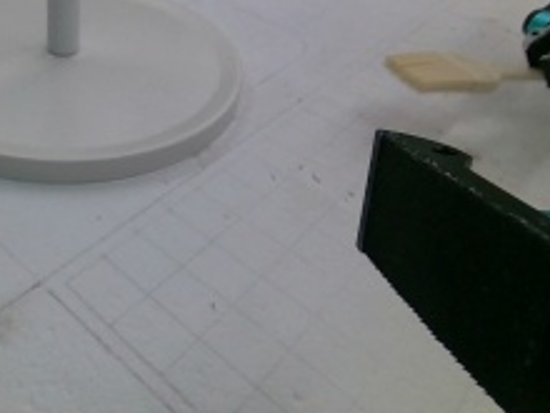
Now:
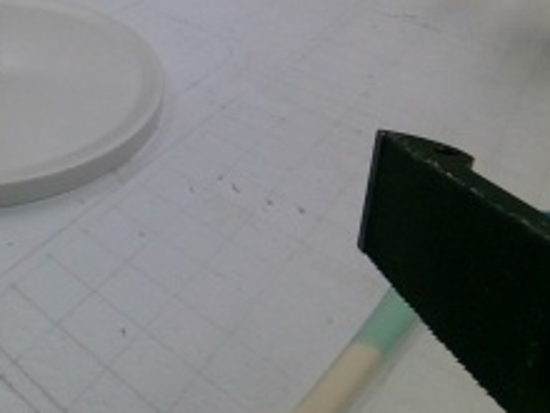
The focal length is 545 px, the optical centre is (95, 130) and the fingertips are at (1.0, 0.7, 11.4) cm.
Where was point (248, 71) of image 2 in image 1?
[323, 66]
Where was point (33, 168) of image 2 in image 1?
[119, 148]
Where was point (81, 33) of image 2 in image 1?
[158, 22]
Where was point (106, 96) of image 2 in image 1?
[185, 83]
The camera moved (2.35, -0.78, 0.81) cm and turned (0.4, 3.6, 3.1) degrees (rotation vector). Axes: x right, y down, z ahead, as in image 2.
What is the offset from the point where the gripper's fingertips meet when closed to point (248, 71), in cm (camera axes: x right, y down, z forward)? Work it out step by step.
Match in image 1: (323, 66)
Lens distortion: small
With the camera's turn undone = (323, 66) rotated by (-0.4, -3.6, -3.1) degrees = (280, 60)
Disparity in x = 280 - 248 = 32 px
Pixels from centre = 280 - 95 = 185 px
Depth = (focal length × move right - pixels from centre × move ahead) / disparity = (545 × 2.35 - 185 × 0.81) / 32 = (1280.75 - 149.85) / 32 = 1130.9 / 32 = 35.3 cm
Right of the camera = (x - centre x) × depth / focal length = (248 - 95) × 35.3 / 545 = 9.9 cm
Down from the camera = (y - centre y) × depth / focal length = (71 - 130) × 35.3 / 545 = -3.8 cm
From the fingertips = (right, down, depth) - fingertips = (9.9, -3.8, 35.3) - (1.0, 0.7, 11.4) = (8.9, -4.5, 23.9) cm
Would closing now pinch that exact spot? no
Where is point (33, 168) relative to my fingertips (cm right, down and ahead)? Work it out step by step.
Match in image 1: (119, 148)
Lens distortion: small
With the camera's turn undone = (119, 148) rotated by (-0.4, -3.6, -3.1) degrees = (86, 151)
Disparity in x = 86 - 33 = 53 px
Pixels from centre = 86 - 95 = -9 px
Depth = (focal length × move right - pixels from centre × move ahead) / disparity = (545 × 2.35 - (-9) × 0.81) / 53 = (1280.75 - (-7.29)) / 53 = 1288.04 / 53 = 24.3 cm
Right of the camera = (x - centre x) × depth / focal length = (33 - 95) × 24.3 / 545 = -2.8 cm
Down from the camera = (y - centre y) × depth / focal length = (168 - 130) × 24.3 / 545 = 1.7 cm
From the fingertips = (right, down, depth) - fingertips = (-2.8, 1.7, 24.3) - (1.0, 0.7, 11.4) = (-3.8, 1.0, 12.9) cm
Would closing now pinch that exact spot? no
